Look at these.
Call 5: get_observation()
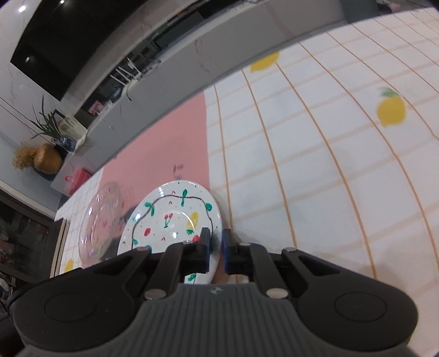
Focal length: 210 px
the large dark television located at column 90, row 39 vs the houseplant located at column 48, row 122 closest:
The large dark television
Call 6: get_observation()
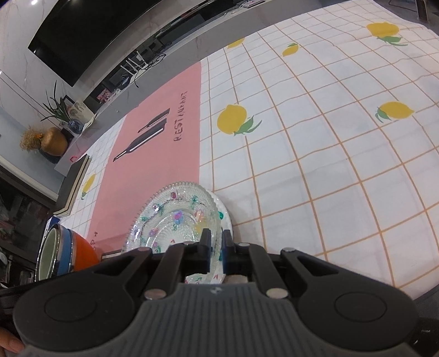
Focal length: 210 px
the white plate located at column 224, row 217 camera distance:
16.8 cm
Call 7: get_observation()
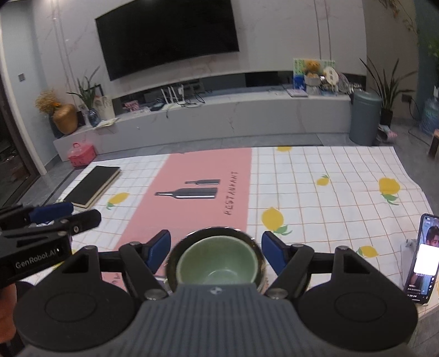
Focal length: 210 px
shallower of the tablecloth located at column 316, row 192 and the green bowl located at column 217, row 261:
The green bowl
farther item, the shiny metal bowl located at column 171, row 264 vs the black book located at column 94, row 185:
The black book
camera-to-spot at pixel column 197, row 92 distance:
171.7 cm
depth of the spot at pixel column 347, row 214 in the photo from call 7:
39.7 cm
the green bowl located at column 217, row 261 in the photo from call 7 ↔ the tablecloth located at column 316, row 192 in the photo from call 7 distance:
32.5 cm
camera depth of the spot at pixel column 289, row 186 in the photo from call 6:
18.9 cm
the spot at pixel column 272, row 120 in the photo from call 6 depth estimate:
24.5 cm
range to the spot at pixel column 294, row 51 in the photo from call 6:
30.5 cm
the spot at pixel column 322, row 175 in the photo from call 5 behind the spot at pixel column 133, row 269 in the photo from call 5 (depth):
8.2 cm
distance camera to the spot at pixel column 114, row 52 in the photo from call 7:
143.6 cm
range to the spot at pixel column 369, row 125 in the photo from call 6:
16.9 cm
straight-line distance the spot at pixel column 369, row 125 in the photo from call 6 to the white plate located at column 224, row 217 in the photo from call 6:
17.5 cm
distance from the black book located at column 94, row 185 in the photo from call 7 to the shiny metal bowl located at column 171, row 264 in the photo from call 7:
52.5 cm
